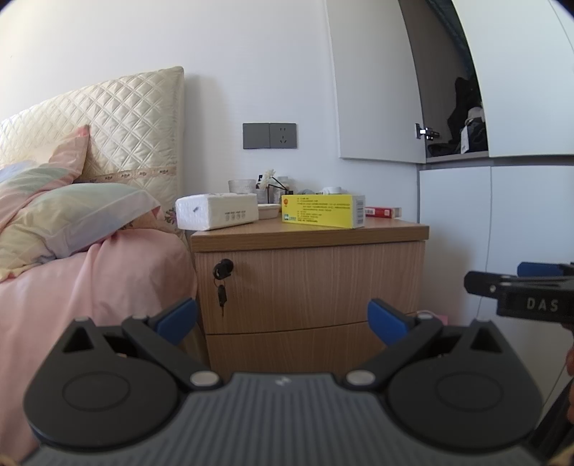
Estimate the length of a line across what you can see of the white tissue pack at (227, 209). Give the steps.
Actual size: about 15.9 cm
Edges: (176, 215), (258, 207)
Size in the image = sqrt((258 - 176)^2 + (215 - 207)^2) = 82 px
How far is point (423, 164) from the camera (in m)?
0.898
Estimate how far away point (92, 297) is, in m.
0.230
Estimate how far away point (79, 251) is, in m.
0.342
